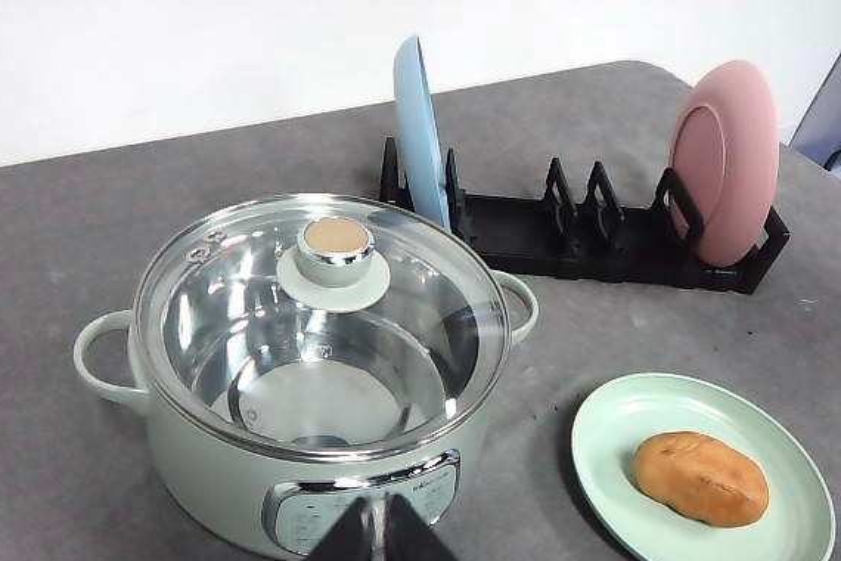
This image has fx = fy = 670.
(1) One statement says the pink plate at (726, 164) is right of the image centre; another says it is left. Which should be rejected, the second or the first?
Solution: The second
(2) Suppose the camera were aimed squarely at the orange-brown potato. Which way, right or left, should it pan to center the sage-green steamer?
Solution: Left
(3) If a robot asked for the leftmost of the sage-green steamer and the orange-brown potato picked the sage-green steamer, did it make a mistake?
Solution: No
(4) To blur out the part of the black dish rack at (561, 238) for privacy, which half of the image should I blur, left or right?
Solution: Right
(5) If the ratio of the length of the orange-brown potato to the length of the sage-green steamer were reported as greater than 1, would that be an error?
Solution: Yes
